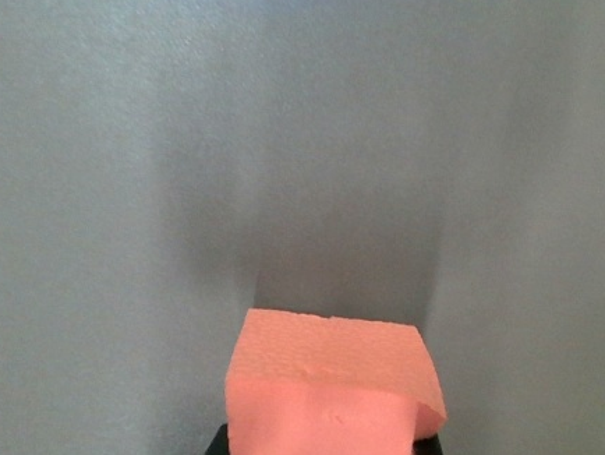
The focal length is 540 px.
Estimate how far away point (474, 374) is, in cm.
22.0
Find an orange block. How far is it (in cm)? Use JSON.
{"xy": [329, 395], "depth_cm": 13.5}
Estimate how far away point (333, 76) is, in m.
0.190
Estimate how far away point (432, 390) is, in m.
0.145
